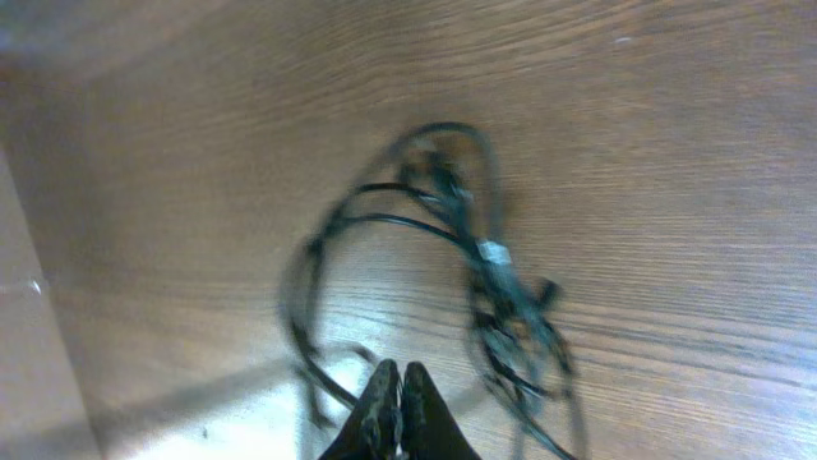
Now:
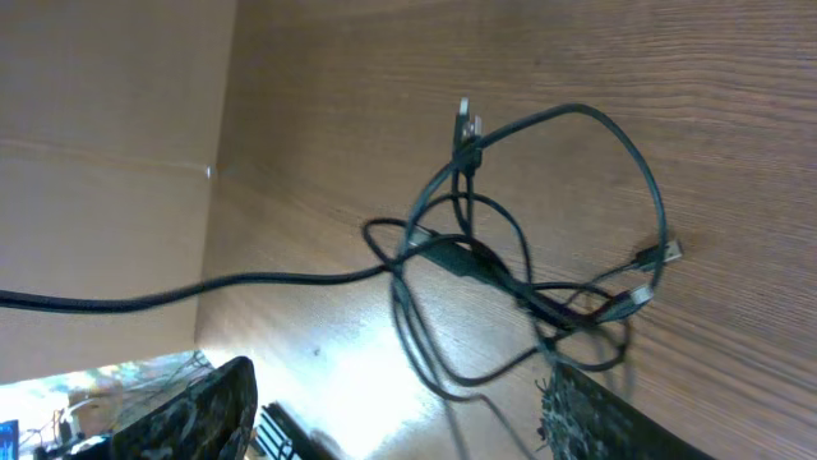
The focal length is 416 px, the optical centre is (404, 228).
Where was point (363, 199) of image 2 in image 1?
[179, 268]
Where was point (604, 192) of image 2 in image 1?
[356, 195]
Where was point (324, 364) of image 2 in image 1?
[214, 444]
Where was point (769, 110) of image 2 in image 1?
[443, 75]
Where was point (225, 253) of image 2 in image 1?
[91, 364]
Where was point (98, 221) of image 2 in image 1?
out of view
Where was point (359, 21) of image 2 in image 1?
[100, 83]
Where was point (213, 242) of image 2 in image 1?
[76, 356]
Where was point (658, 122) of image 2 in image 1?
[369, 112]
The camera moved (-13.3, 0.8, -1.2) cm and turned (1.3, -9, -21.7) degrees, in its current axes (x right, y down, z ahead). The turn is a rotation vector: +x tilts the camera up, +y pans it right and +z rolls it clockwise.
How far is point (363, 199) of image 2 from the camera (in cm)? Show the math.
In image 1: (179, 268)
Lens distortion: small
With the camera's turn undone = (179, 268) rotated by (-1.3, 9, 21.7) degrees = (255, 206)
Shift in x = 255 − 363 = -108 px
Pixels from centre = 255 − 404 = -149 px
Depth = (focal length × move right − pixels from centre × move ahead) ÷ shift = (416 × (-13.3) − (-149) × (-1.2)) ÷ (-108) = (-5532.8 − 178.8) ÷ (-108) = -5711.6 ÷ (-108) = 52.9 cm
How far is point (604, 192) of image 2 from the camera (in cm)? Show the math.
In image 1: (356, 195)
Lens distortion: small
With the camera's turn undone = (356, 195) rotated by (-1.3, 9, 21.7) degrees = (434, 201)
Shift in x = 434 − 604 = -170 px
Pixels from centre = 434 − 404 = 30 px
Depth = (focal length × move right − pixels from centre × move ahead) ÷ shift = (416 × (-13.3) − 30 × (-1.2)) ÷ (-170) = (-5532.8 − (-36)) ÷ (-170) = -5496.8 ÷ (-170) = 32.3 cm
